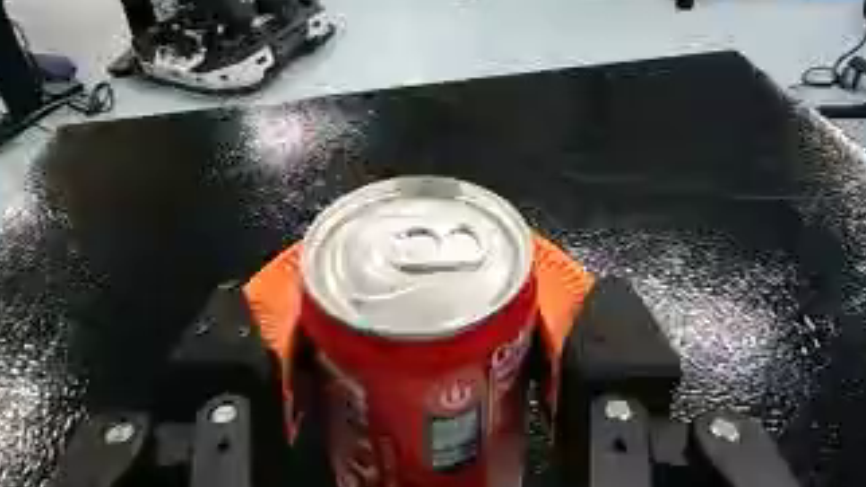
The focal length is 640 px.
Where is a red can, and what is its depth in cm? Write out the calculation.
Location: (418, 267)
Edge pixels: (326, 376), (523, 376)
Size in the image = 523 − 326 = 197 px
Actual size ≈ 4.6 cm
Distance from the camera = focal length × actual size / size in the image = 640 × 4.6 / 197 = 14.9 cm
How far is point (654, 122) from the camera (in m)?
0.386
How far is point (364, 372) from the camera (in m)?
0.143
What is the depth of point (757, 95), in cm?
40.4
